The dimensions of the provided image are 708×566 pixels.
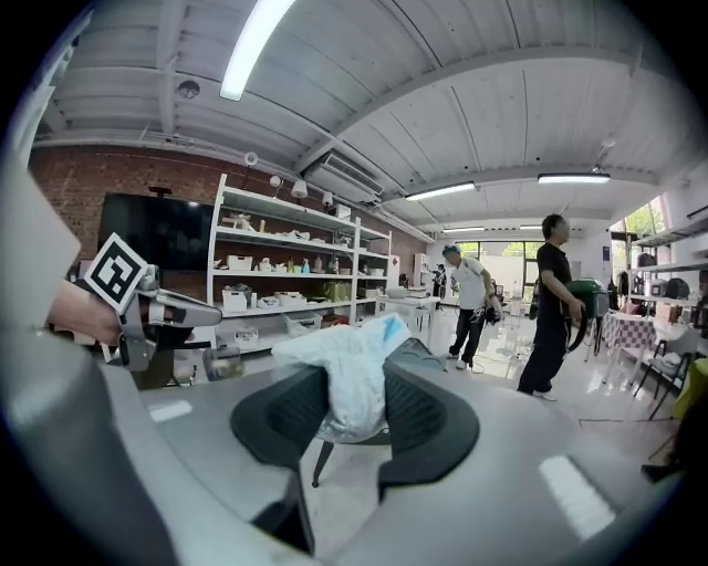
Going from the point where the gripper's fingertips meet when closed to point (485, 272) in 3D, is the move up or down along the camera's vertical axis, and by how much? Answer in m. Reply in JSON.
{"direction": "up", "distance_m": 0.124}

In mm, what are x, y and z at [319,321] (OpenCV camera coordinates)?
(-492, 547, 2091)

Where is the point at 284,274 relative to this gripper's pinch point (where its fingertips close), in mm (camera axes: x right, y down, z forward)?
(-851, -103, 1779)

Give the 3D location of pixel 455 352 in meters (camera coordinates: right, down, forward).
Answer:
(1.308, 0.980, 1.940)

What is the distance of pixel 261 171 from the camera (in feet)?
6.79

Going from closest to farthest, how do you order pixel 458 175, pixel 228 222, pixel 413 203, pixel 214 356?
1. pixel 214 356
2. pixel 228 222
3. pixel 458 175
4. pixel 413 203

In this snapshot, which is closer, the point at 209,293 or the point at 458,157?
the point at 209,293

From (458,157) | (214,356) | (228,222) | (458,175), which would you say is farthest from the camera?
(458,175)

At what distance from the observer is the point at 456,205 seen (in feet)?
11.44

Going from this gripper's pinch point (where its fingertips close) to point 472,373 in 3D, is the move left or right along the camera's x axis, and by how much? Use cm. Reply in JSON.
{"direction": "right", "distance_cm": 135.2}

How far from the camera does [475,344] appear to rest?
5.333 feet

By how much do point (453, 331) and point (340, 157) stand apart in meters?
3.73

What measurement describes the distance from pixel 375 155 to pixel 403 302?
2.21m

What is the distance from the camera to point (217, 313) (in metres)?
0.21

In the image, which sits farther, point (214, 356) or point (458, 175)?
point (458, 175)

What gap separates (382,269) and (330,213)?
149.1 cm

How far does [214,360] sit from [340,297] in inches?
71.17

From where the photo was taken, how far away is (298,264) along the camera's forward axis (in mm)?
2648

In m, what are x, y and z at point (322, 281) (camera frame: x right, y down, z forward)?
(-0.581, 0.040, 2.749)

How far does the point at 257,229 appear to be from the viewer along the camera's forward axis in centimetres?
211.0

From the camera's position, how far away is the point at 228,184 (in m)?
1.77

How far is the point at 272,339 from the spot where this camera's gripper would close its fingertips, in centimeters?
217.5

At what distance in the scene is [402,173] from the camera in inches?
102.96

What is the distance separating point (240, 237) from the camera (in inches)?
65.86

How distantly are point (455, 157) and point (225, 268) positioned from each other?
3.31 m

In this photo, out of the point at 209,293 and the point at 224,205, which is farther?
the point at 224,205

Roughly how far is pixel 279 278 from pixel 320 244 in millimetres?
871
